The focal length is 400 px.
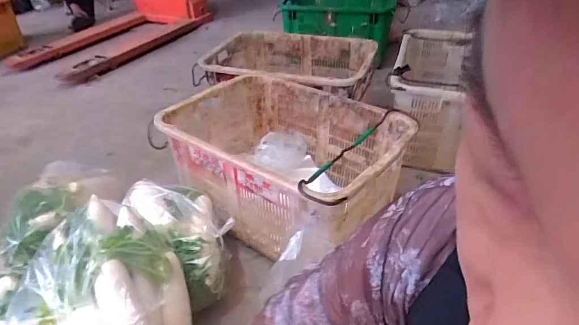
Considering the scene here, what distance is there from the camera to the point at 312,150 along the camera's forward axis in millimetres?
1399

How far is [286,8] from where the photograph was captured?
6.739ft

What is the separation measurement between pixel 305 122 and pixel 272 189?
522 mm

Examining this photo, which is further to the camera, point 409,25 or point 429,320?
point 409,25

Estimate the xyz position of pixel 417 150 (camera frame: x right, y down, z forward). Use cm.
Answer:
(45.5, -4.1, 141.2)

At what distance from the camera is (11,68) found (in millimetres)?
2206

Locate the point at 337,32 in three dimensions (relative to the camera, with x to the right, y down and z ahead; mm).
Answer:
(255, -685, 2091)

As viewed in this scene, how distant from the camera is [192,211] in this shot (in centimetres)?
100.1

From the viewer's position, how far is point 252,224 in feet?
3.679

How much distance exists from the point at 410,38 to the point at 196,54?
1.616m

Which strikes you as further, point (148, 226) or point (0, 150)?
point (0, 150)

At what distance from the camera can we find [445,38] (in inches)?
66.19

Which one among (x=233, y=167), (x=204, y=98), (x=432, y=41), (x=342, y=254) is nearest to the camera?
(x=342, y=254)

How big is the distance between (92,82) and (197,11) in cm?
92.3

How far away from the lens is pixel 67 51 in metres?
2.362

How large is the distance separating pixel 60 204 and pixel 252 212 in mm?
475

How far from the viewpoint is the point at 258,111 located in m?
1.482

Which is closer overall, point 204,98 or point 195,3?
point 204,98

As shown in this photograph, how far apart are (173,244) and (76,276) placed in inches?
8.72

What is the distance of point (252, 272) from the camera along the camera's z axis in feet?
3.732

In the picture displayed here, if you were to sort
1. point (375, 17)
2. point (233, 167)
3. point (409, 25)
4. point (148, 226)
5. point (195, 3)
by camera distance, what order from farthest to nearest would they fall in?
1. point (195, 3)
2. point (409, 25)
3. point (375, 17)
4. point (233, 167)
5. point (148, 226)

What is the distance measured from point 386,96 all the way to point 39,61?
1937 mm

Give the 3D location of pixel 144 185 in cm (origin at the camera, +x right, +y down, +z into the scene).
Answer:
(-39.2, 6.3, 107.1)
